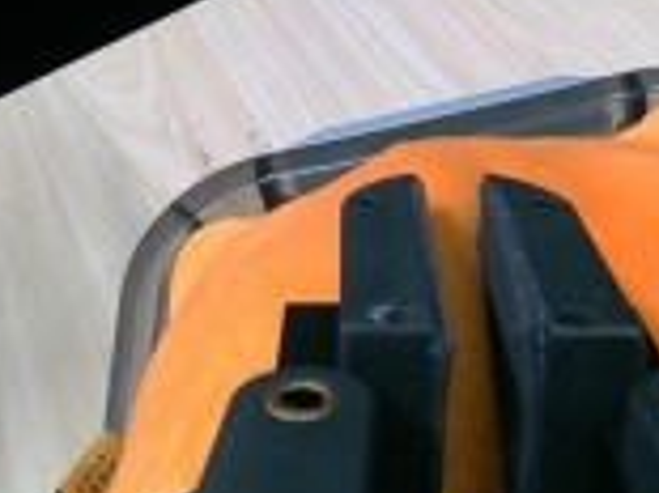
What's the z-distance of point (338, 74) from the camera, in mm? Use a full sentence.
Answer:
From the viewpoint of this photo, point (338, 74) is 444 mm away.
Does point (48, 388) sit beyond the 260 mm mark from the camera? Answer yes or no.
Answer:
yes
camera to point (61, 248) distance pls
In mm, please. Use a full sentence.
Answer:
Along the camera's viewing axis, point (61, 248) is 417 mm out.
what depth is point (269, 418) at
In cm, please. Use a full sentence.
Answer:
The camera is separated from point (269, 418) by 6.6 cm.
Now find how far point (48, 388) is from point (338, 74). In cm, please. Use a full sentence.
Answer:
The distance from point (338, 74) to point (48, 388) is 19.4 cm.
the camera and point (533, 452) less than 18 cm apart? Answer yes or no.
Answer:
yes
